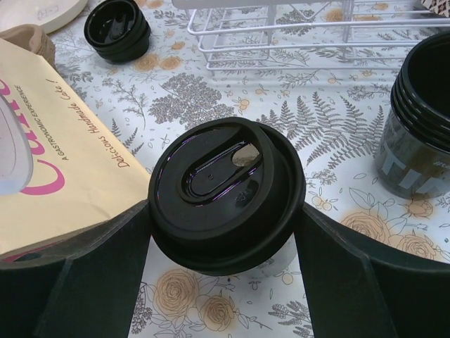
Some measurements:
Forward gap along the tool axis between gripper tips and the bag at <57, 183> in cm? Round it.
2 cm.

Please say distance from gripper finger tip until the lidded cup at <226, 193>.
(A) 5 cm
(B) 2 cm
B

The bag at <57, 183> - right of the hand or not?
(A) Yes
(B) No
B

